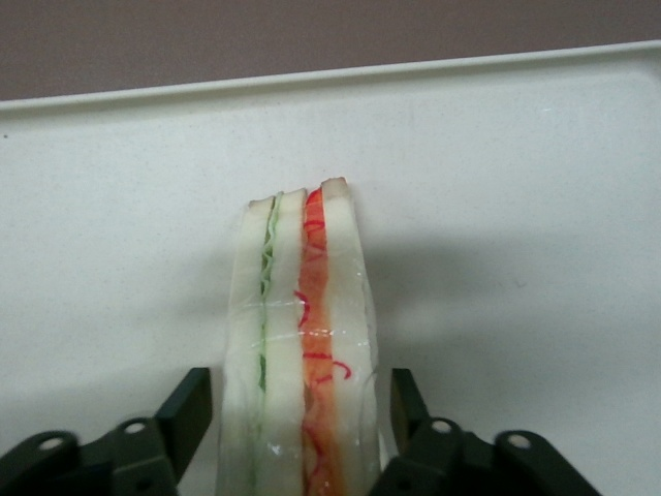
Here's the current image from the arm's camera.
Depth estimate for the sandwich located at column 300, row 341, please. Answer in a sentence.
From where the picture was taken, the sandwich located at column 300, row 341 is about 12.3 cm away.
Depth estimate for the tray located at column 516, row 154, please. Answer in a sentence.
From where the picture was taken, the tray located at column 516, row 154 is about 19.2 cm away.
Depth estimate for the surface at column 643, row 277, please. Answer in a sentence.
From where the picture was taken, the surface at column 643, row 277 is about 20.5 cm away.
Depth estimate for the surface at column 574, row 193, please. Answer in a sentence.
From where the picture was taken, the surface at column 574, row 193 is about 19.7 cm away.
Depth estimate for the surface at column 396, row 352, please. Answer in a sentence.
From where the picture was taken, the surface at column 396, row 352 is about 19.7 cm away.
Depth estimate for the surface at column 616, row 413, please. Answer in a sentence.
From where the picture was taken, the surface at column 616, row 413 is about 21.2 cm away.
